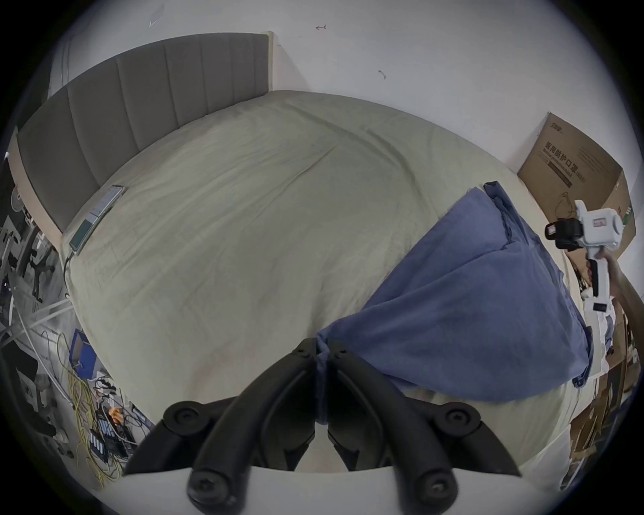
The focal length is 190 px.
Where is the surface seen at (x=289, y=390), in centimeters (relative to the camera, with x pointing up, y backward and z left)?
(-5.3, -6.3, 1.3)

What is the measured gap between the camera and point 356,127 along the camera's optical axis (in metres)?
0.408

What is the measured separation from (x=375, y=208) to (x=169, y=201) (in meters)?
0.289

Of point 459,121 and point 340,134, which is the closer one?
point 340,134

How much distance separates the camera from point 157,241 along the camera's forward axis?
0.172 meters

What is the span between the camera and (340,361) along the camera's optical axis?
3.14 inches

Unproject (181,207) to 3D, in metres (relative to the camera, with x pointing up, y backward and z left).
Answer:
(0.068, -0.205, 0.189)

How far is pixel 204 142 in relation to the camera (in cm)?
32.1

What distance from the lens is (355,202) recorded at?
0.231m

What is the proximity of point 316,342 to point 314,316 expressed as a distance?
0.047 meters

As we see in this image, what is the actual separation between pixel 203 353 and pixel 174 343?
3.1 centimetres

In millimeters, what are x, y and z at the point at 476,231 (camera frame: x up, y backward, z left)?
(40, -224, -230)

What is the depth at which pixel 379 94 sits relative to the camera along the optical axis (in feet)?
2.303

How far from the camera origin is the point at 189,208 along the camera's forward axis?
204 millimetres

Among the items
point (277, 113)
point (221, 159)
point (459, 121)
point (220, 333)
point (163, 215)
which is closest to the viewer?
point (220, 333)

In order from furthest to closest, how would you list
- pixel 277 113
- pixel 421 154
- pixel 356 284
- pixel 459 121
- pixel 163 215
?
pixel 459 121 > pixel 277 113 > pixel 421 154 > pixel 163 215 > pixel 356 284

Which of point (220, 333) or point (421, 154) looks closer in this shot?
point (220, 333)

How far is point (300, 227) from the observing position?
0.653 ft

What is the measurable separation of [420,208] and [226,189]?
26.9 cm

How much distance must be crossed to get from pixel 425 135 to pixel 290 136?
45.8cm

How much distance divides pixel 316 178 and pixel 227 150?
200 millimetres

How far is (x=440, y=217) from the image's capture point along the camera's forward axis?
0.238m

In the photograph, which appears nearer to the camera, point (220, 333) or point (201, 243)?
point (220, 333)
